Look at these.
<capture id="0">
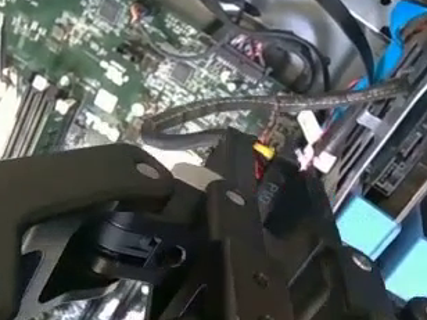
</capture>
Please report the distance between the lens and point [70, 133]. About 39 cm.
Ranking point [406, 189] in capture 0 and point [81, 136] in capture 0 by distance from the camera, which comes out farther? Point [81, 136] in capture 0.
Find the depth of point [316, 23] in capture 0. About 33 cm.
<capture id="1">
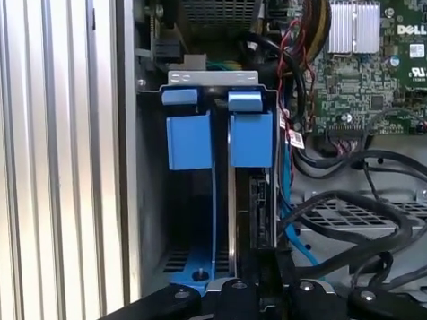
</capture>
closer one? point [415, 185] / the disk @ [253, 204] The disk @ [253, 204].
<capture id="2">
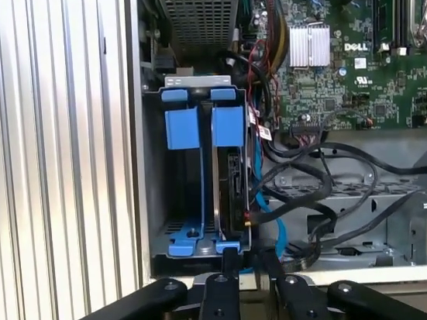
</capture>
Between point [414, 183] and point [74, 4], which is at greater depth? Point [74, 4].
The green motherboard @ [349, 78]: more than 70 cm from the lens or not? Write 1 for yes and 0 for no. 0
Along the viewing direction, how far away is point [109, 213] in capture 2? About 36 cm.
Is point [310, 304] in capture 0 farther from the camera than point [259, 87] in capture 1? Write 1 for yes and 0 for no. 0
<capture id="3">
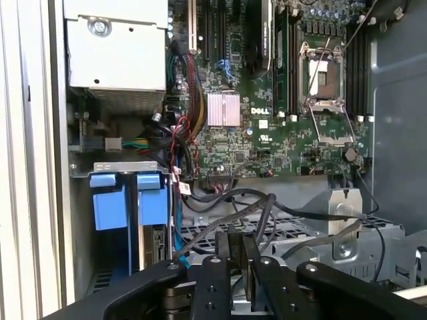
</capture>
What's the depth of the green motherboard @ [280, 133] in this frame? About 38 cm.
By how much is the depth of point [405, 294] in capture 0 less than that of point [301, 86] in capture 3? 17 cm.
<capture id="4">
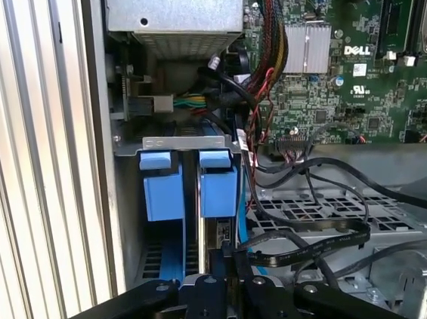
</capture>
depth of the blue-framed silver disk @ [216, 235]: About 18 cm.
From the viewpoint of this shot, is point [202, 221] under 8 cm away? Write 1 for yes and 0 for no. 0
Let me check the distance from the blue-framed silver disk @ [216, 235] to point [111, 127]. About 9 cm.
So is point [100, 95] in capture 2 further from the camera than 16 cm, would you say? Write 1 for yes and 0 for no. 1
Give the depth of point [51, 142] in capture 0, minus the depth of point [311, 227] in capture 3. 6 cm.
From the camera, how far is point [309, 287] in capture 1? About 11 cm.
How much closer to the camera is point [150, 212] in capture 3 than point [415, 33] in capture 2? 14 cm.
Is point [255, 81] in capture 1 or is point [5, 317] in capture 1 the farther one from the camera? Point [5, 317] in capture 1.
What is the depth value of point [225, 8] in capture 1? About 23 cm.
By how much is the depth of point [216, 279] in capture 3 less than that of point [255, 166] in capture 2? 18 cm.
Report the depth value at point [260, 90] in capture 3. About 36 cm.
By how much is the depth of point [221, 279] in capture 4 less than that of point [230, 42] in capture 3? 24 cm.
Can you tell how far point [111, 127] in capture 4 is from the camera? About 15 cm.
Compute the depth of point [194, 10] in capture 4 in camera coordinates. About 14 cm.
